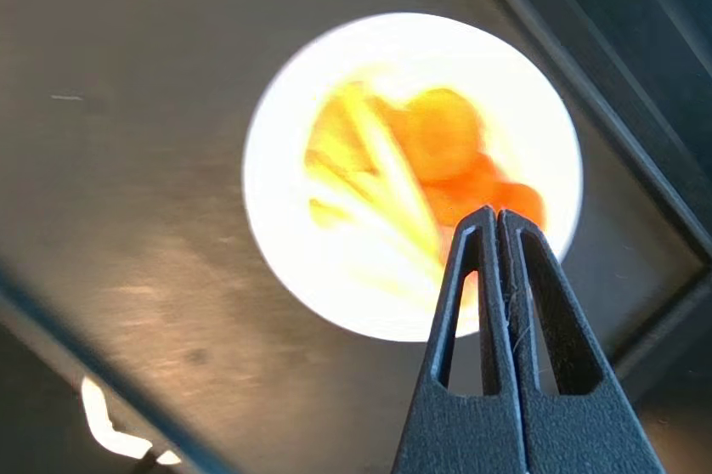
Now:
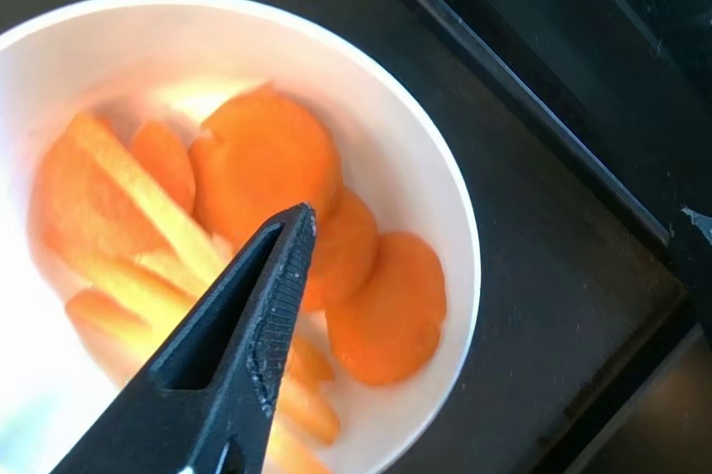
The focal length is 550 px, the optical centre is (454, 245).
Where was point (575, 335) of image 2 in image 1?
[617, 282]
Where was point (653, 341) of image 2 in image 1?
[672, 296]
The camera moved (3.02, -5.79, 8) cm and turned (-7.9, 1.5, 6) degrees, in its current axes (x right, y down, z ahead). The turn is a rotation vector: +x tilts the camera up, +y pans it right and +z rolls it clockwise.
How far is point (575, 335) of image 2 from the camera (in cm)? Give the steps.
Match in image 1: (617, 282)
Lens distortion: small
With the camera's turn undone = (617, 282) rotated by (7.9, -1.5, -6) degrees = (601, 190)
Disparity in y = 190 − 335 = -145 px
Pixels from centre = 190 − 245 = -55 px
Depth = (focal length × move down − pixels from centre × move ahead) ÷ disparity = (550 × (-5.79) − (-55) × 8) ÷ (-145) = (-3184.5 − (-440)) ÷ (-145) = -2744.5 ÷ (-145) = 18.9 cm
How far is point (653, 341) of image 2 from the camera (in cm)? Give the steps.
Match in image 1: (672, 296)
Lens distortion: small
With the camera's turn undone = (672, 296) rotated by (7.9, -1.5, -6) degrees = (656, 198)
Disparity in y = 198 − 341 = -143 px
Pixels from centre = 198 − 245 = -47 px
Depth = (focal length × move down − pixels from centre × move ahead) ÷ disparity = (550 × (-5.79) − (-47) × 8) ÷ (-143) = (-3184.5 − (-376)) ÷ (-143) = -2808.5 ÷ (-143) = 19.6 cm
